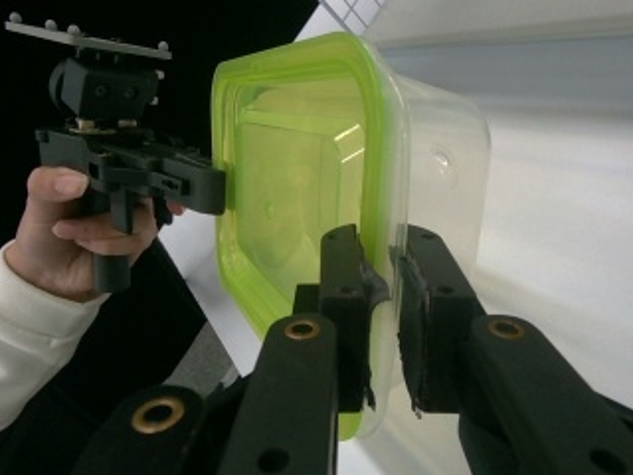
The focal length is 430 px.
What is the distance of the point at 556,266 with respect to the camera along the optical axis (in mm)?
185

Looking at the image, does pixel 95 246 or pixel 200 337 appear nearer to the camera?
pixel 95 246

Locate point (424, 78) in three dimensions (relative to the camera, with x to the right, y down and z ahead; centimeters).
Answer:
(8.2, -12.0, 31.9)

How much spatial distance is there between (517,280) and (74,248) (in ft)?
0.971

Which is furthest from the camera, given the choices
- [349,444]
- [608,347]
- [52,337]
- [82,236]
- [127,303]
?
[127,303]

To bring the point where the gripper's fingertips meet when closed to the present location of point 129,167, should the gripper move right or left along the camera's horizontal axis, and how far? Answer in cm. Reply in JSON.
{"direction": "left", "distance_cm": 11.8}

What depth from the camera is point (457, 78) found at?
292mm

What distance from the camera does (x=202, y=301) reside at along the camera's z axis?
390mm

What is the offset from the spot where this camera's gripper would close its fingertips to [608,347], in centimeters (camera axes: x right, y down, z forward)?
(9.5, 3.5, 4.4)

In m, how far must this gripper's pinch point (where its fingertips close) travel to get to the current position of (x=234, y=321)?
0.249

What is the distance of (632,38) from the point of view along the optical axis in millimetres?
208

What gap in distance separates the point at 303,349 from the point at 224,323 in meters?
0.297

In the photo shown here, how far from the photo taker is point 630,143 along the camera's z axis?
0.608 feet

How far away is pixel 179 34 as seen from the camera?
1055 mm

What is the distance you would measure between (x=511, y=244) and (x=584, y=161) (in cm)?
5.2

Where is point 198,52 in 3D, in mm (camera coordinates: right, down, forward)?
(-291, -462, 1087)

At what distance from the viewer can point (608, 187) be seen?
0.184m

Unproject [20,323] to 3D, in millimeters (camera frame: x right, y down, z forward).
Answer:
(-222, 65, 336)

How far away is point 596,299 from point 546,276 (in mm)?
23

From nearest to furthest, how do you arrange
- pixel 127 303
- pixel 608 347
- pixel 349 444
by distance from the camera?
1. pixel 608 347
2. pixel 349 444
3. pixel 127 303

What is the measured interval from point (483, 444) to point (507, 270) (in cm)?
15.2

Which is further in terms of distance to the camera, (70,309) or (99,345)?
(99,345)

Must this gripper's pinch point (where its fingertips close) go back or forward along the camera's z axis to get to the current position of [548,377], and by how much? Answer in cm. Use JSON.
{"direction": "back", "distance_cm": 5.5}

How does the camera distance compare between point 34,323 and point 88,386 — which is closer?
point 34,323

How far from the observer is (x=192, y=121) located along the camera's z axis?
114.0cm

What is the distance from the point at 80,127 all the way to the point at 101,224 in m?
0.063

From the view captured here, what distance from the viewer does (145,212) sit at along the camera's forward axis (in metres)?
0.303
